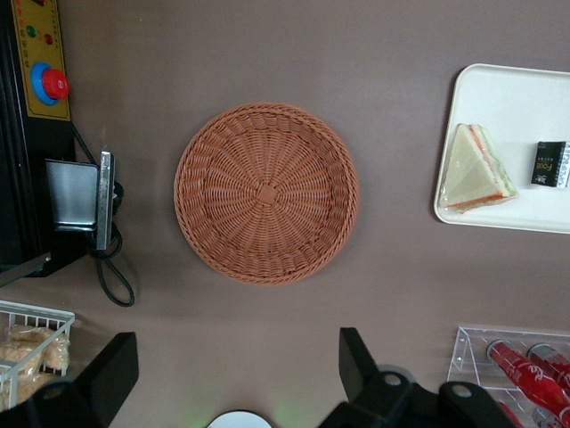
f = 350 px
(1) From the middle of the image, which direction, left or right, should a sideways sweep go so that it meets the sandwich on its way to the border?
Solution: right
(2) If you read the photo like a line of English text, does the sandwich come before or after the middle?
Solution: after
